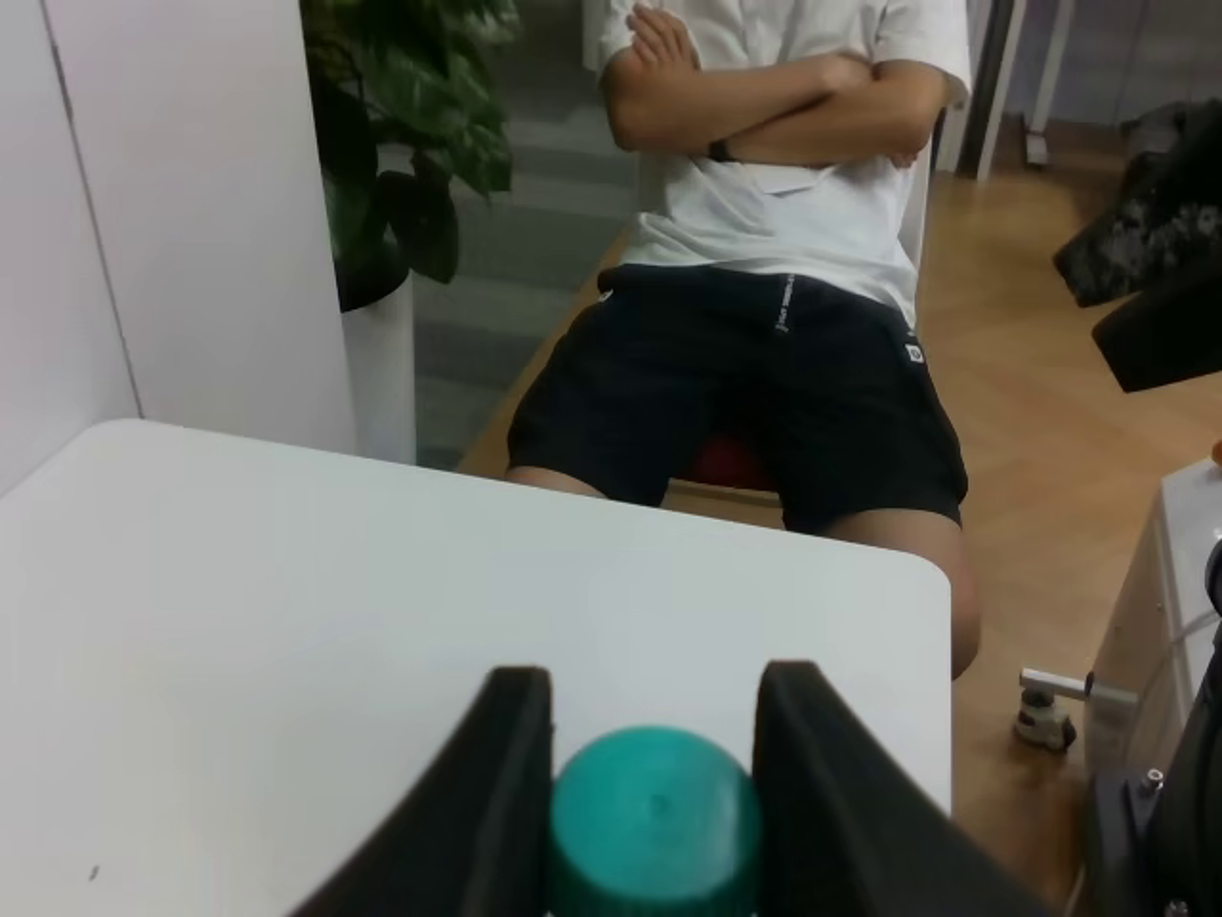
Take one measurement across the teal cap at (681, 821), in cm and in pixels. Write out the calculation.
True size ≈ 2.0 cm
Edge pixels: (550, 821), (760, 821)
Size in the image = 760 - 550 = 210 px
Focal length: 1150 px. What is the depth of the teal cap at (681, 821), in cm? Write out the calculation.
Depth = focal length * true size / size in the image = 1150 * 2.0 / 210 = 11.0 cm
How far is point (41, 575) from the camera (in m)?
0.633
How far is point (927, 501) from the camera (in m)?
0.975
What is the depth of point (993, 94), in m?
3.072
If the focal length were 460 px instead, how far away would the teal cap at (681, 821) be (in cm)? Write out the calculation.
Depth = focal length * true size / size in the image = 460 * 2.0 / 210 = 4.4 cm
